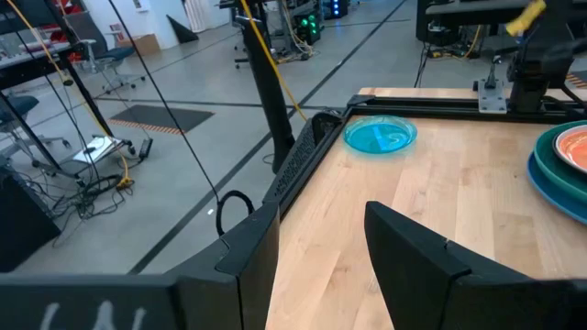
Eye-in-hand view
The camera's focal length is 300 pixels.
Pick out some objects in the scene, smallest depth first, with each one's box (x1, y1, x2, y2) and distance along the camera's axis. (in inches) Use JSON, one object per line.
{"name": "blue plate", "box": [527, 153, 587, 225], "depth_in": 16.2}
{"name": "green bowl", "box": [534, 120, 587, 203], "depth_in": 17.0}
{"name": "teal glass plate", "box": [344, 116, 417, 154], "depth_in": 25.9}
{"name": "computer tower", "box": [0, 157, 61, 272], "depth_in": 72.0}
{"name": "office chair", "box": [0, 96, 71, 160], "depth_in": 88.8}
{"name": "black floor mat", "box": [108, 104, 214, 134], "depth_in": 135.9}
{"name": "office chair", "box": [64, 11, 145, 94], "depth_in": 184.2}
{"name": "computer tower", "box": [294, 11, 321, 45], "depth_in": 194.4}
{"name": "cardboard box", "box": [117, 34, 161, 56], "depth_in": 235.3}

